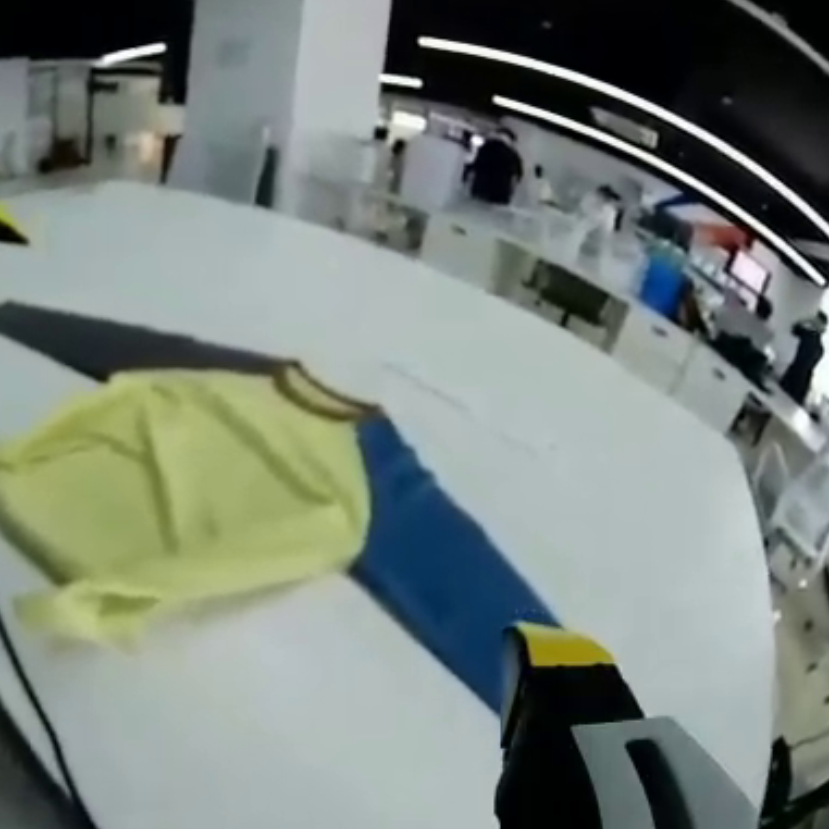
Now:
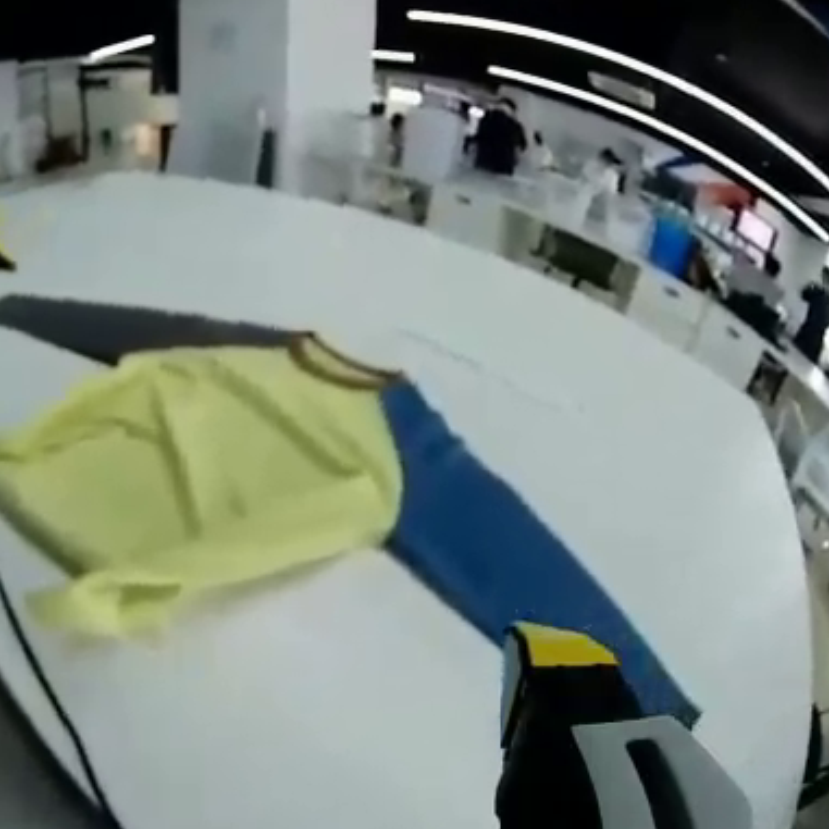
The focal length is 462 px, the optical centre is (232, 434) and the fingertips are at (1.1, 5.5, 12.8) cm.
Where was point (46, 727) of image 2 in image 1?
[26, 725]
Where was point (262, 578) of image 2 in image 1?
[235, 596]
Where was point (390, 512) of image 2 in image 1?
[357, 540]
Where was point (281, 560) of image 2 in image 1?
[253, 580]
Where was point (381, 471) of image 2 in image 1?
[351, 501]
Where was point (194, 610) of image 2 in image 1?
[169, 622]
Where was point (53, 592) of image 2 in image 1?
[37, 598]
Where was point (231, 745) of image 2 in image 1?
[198, 750]
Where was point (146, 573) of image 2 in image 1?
[126, 584]
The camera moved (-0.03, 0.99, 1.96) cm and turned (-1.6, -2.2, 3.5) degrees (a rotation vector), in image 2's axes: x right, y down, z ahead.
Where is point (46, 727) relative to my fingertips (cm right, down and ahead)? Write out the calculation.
Match in image 1: (26, 725)
Lens distortion: too large to triangulate
Depth by eye ≈ 20.7 cm
Right of the camera ≈ -10.5 cm
Down from the camera ≈ 16.6 cm
Offset = (right, down, depth) - fingertips = (-10.5, 16.6, 20.7) - (1.1, 5.5, 12.8) = (-11.6, 11.1, 7.9) cm
Between the fingers? no
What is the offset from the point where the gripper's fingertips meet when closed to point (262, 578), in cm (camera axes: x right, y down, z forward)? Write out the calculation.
Match in image 1: (235, 596)
Lens distortion: small
Corrected for the turn = (235, 596) rotated by (1.6, 2.2, -3.5) degrees = (262, 581)
Shift in y = 581 - 578 = 3 px, too small to triangulate
Depth by eye ≈ 29.3 cm
Right of the camera ≈ 2.0 cm
Down from the camera ≈ 9.5 cm
Offset = (right, down, depth) - fingertips = (2.0, 9.5, 29.3) - (1.1, 5.5, 12.8) = (0.9, 4.0, 16.5) cm
Between the fingers? no
